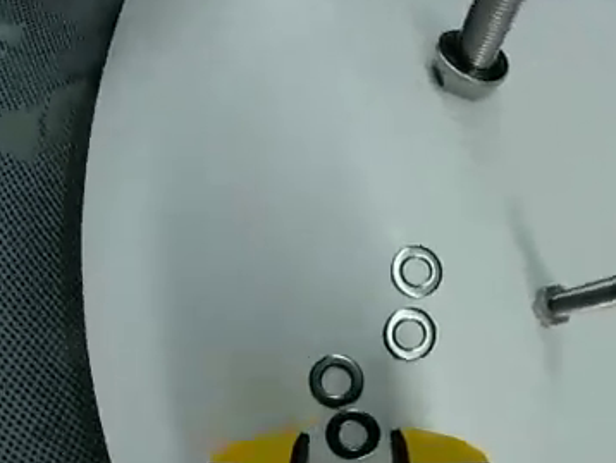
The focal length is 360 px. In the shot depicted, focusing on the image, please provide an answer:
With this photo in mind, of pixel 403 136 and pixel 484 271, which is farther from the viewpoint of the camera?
pixel 403 136

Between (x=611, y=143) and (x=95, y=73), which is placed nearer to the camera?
(x=611, y=143)

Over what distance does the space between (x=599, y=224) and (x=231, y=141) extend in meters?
0.18

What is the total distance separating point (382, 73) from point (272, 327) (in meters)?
0.13

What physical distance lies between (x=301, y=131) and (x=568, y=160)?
0.427ft

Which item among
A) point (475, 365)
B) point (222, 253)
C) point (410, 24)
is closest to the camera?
point (475, 365)

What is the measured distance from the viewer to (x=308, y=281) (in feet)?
0.44

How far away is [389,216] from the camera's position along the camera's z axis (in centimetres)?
14.1

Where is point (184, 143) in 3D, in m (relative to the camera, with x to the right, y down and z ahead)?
(-0.057, -0.042, 0.160)

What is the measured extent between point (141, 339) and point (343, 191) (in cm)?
10.2

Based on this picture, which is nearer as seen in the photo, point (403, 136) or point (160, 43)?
point (403, 136)

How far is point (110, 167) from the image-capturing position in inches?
6.36

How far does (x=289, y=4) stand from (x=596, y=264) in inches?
8.47

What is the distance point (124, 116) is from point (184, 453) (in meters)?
0.17

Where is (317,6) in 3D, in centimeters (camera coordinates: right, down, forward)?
(0.3, -13.5, 18.6)

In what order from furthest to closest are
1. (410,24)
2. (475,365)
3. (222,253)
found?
1. (410,24)
2. (222,253)
3. (475,365)

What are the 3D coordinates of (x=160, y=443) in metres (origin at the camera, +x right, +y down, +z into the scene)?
(-0.061, 0.083, 0.120)

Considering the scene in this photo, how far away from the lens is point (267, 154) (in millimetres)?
154

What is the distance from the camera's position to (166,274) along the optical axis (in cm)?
14.1

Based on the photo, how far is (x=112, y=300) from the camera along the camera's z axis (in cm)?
14.0

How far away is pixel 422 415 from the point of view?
0.12 metres

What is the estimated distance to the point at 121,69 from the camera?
185mm

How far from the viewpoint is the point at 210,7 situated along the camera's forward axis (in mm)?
195
